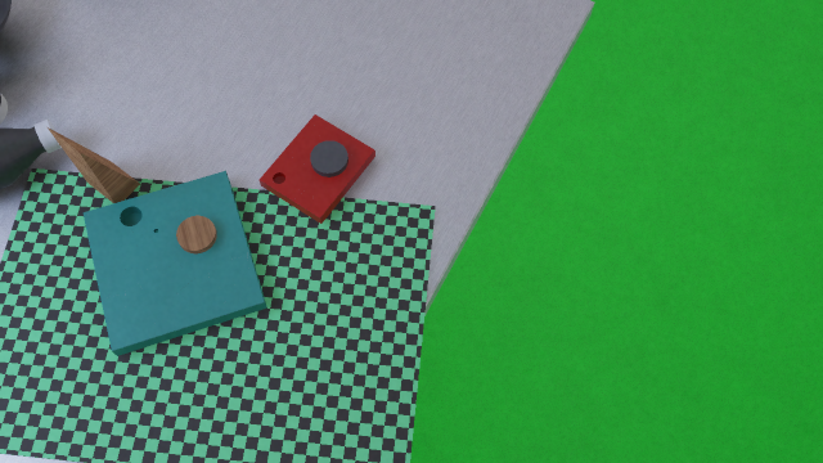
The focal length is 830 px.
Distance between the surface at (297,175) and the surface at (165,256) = 0.146 metres
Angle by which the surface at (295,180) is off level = 0 degrees
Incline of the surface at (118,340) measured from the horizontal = 1 degree
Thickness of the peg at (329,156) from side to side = 0.037 metres
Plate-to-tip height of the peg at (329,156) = 0.008 metres
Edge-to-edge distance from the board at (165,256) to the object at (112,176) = 0.005 metres
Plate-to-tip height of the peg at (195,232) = 0.007 metres
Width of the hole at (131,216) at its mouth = 0.021 metres
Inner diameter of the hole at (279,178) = 0.012 metres
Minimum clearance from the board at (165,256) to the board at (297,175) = 0.028 metres
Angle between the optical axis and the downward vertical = 25 degrees
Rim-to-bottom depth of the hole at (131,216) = 0.014 metres
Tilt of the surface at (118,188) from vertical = 0 degrees
